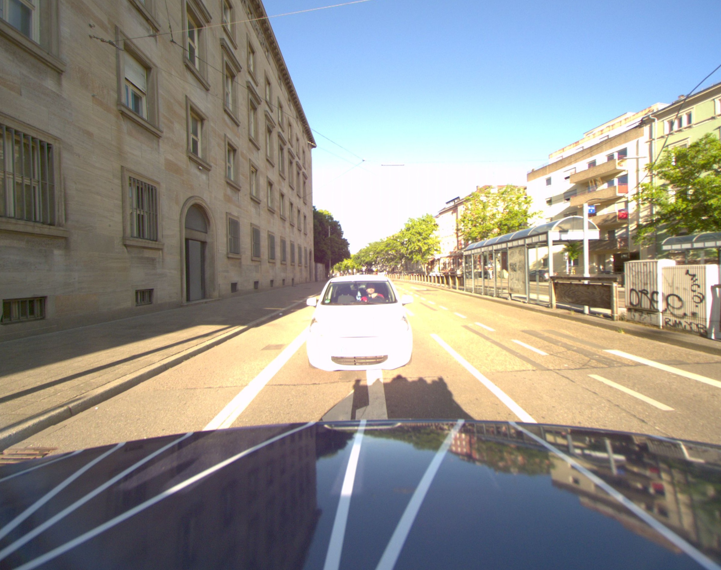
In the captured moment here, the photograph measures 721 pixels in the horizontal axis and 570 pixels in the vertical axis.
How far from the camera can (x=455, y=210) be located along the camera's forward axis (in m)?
62.7

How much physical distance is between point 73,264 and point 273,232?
53.5 feet

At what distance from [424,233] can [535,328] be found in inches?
2264

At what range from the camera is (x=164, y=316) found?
10287mm

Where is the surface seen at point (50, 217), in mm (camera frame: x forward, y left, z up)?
(6788, 7254, 1594)

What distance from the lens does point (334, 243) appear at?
176 ft

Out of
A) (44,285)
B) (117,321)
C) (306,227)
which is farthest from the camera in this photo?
(306,227)

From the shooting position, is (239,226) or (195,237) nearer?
(195,237)

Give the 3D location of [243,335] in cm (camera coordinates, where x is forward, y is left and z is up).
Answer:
(820, 327, -139)

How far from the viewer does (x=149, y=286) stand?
396 inches

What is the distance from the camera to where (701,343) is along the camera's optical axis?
208 inches

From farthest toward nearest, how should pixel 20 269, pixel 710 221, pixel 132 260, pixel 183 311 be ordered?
pixel 710 221, pixel 183 311, pixel 132 260, pixel 20 269

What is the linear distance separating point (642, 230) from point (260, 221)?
3084cm

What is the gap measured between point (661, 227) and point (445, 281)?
2324cm

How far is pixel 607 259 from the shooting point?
3185 centimetres

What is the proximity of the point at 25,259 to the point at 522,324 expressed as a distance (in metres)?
12.3

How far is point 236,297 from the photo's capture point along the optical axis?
16.5 metres

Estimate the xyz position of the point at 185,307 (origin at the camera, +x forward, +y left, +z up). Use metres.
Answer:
(11.69, 7.01, -0.88)

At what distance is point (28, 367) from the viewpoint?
507cm

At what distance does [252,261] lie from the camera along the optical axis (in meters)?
19.0

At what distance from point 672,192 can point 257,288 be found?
31680 millimetres
